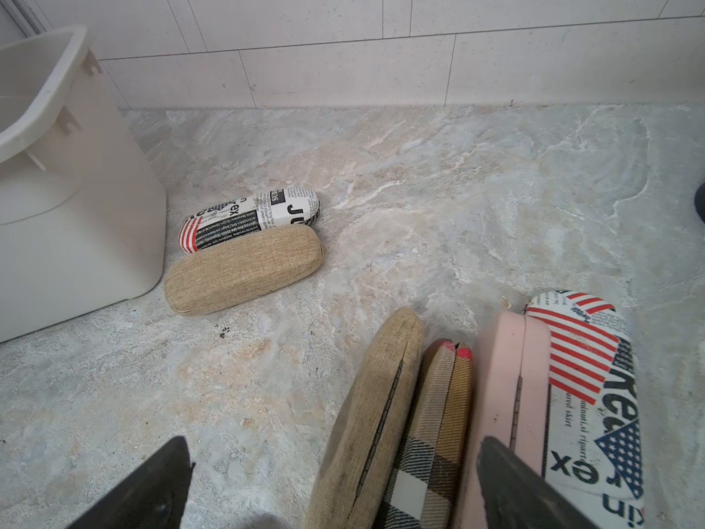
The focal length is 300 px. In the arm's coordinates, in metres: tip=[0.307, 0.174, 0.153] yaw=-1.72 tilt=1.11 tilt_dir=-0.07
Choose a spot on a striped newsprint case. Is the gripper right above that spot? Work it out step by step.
Striped newsprint case: pixel (583, 389)
Where the gripper would land: (357, 480)
Gap right in the image ≈ 0.144 m
Gap up in the image ≈ 0.045 m
Image right, in the arm's axes = (cos(yaw), sin(yaw)) = (cos(-1.72), sin(-1.72)) = (-0.149, -0.989)
Image up, in the arm's axes = (-sin(yaw), cos(yaw)) = (0.989, -0.149)
Move = gap right × image right + gap up × image up = 0.144 × (-0.149, -0.989) + 0.045 × (0.989, -0.149) = (0.023, -0.149) m
New position = tip + move = (0.307, 0.174) + (0.023, -0.149) = (0.330, 0.025) m
Length of the move = √(0.023² + (-0.149)²) = 0.151 m
Lined up (within 0.02 m)? 0.151 ≥ 0.02, so no
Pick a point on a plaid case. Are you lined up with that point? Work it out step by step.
Plaid case: pixel (432, 435)
Where the gripper would land: (357, 480)
Gap right in the image ≈ 0.044 m
Gap up in the image ≈ 0.019 m
Image right, in the arm's axes = (cos(yaw), sin(yaw)) = (cos(-1.72), sin(-1.72)) = (-0.149, -0.989)
Image up, in the arm's axes = (-sin(yaw), cos(yaw)) = (0.989, -0.149)
Move = gap right × image right + gap up × image up = 0.044 × (-0.149, -0.989) + 0.019 × (0.989, -0.149) = (0.012, -0.046) m
New position = tip + move = (0.307, 0.174) + (0.012, -0.046) = (0.319, 0.128) m
Length of the move = √(0.012² + (-0.046)²) = 0.048 m
Lined up (within 0.02 m)? 0.048 ≥ 0.02, so no
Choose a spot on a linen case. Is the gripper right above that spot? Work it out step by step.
Linen case: pixel (368, 412)
Where the gripper would land: (357, 480)
Gap right in the image ≈ 0.008 m
Gap up in the image ≈ 0.032 m
Image right, in the arm's axes = (cos(yaw), sin(yaw)) = (cos(-1.72), sin(-1.72)) = (-0.149, -0.989)
Image up, in the arm's axes = (-sin(yaw), cos(yaw)) = (0.989, -0.149)
Move = gap right × image right + gap up × image up = 0.008 × (-0.149, -0.989) + 0.032 × (0.989, -0.149) = (0.030, -0.013) m
New position = tip + move = (0.307, 0.174) + (0.030, -0.013) = (0.337, 0.161) m
Length of the move = √(0.030² + (-0.013)²) = 0.033 m
Lined up (within 0.02 m)? 0.033 ≥ 0.02, so no
